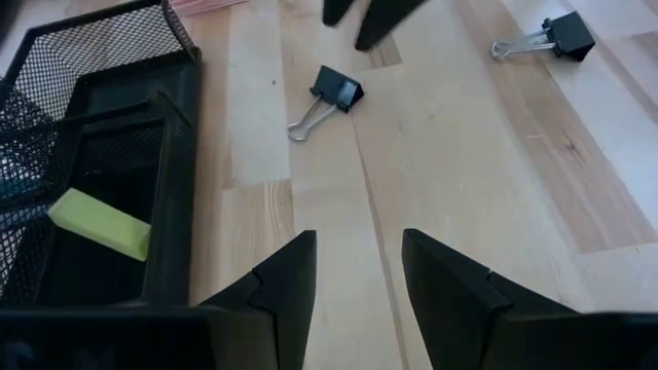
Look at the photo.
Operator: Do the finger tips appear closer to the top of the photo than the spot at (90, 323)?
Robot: yes
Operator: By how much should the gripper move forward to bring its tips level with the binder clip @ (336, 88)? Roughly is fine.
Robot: 14 cm
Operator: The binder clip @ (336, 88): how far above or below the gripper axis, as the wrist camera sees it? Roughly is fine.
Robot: 4 cm up
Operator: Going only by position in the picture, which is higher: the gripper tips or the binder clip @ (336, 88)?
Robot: the binder clip @ (336, 88)
